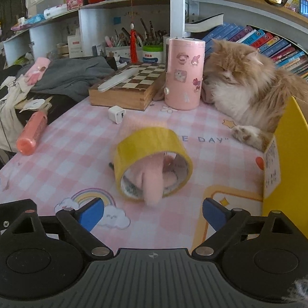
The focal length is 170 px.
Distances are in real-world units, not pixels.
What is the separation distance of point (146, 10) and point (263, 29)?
0.519 m

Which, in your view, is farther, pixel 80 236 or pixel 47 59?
pixel 47 59

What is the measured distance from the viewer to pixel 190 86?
349mm

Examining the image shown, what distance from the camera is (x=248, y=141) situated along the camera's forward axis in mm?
294

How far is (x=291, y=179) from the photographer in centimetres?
13.9

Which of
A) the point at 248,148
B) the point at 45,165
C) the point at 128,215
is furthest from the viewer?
the point at 248,148

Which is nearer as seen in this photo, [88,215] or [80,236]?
[80,236]

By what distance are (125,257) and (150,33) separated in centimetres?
77.7

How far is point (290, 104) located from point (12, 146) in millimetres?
790

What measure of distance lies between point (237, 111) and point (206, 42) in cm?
29.8

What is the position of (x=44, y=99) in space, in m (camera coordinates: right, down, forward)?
(-0.316, -0.159, 0.426)

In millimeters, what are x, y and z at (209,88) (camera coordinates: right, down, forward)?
(134, -159, 393)

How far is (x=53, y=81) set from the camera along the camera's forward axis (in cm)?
43.7

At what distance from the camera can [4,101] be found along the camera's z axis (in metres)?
0.440

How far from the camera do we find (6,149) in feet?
1.739

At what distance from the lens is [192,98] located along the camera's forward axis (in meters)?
0.370

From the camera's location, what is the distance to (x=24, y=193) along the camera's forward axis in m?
0.213

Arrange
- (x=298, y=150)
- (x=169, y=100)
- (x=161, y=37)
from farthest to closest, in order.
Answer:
(x=161, y=37)
(x=169, y=100)
(x=298, y=150)

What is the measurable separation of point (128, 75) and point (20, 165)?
1.087ft

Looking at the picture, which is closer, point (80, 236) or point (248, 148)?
point (80, 236)

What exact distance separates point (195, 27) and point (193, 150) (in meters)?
0.398

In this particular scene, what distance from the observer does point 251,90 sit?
0.330 m

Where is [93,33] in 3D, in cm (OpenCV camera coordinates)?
(-26.1, -53.3, 61.4)
